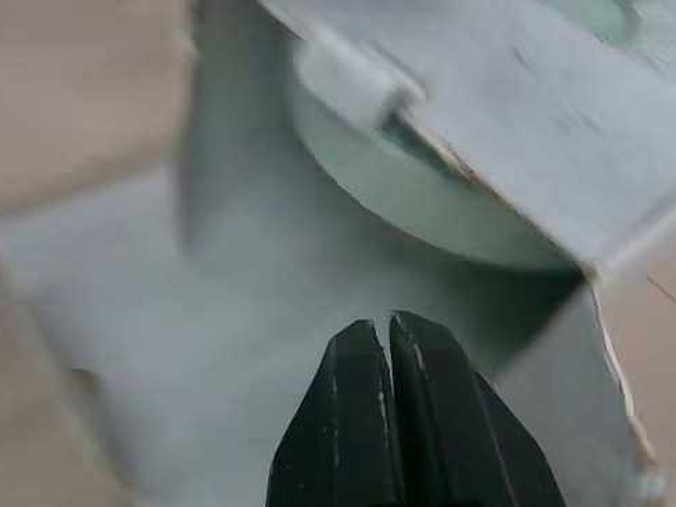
<question>How far away does point (147,238) sit from the point where this was shot?</question>
<answer>20.5cm</answer>
<question>please estimate depth for the fan near (433,201)</question>
<answer>13.6cm</answer>
<question>Kindly provide the distance between the fan near (433,201) and point (123,254).</question>
<answer>12.1cm</answer>
<question>Between point (483,51) and point (560,232), what's the distance?</question>
<answer>6.6cm</answer>
<question>Let me know the depth of point (560,232).</question>
<answer>11.0cm</answer>
<question>What's the depth of point (463,84) in this frame?</question>
<answer>14.0cm</answer>
<question>Point (426,198) and point (123,254): which one is nearer to the camera?</question>
<answer>point (426,198)</answer>
